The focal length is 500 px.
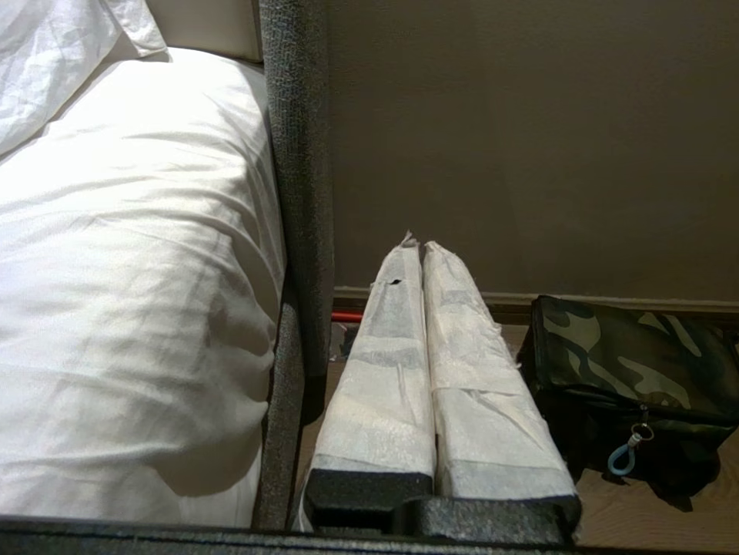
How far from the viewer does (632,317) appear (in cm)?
82.3

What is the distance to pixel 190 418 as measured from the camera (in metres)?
0.289

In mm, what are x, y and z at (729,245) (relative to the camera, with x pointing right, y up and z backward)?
(674, 60, -921)

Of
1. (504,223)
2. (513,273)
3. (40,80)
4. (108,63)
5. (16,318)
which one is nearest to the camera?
(16,318)

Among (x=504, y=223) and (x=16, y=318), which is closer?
(x=16, y=318)

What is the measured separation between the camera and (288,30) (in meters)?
0.449

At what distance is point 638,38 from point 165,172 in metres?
0.663

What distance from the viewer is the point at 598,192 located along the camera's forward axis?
2.809 feet

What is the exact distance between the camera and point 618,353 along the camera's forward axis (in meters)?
0.775

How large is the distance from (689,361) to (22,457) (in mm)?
858

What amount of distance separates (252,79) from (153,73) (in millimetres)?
98

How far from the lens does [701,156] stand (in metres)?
0.804

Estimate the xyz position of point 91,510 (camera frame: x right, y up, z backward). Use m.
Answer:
(-0.119, -0.100, -0.211)

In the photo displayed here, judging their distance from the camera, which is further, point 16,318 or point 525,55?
point 525,55

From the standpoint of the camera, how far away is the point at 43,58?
0.418 meters

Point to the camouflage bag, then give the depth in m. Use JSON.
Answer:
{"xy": [637, 371], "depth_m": 0.753}

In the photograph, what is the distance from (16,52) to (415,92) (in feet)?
1.656

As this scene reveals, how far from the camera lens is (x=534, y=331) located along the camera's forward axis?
821mm
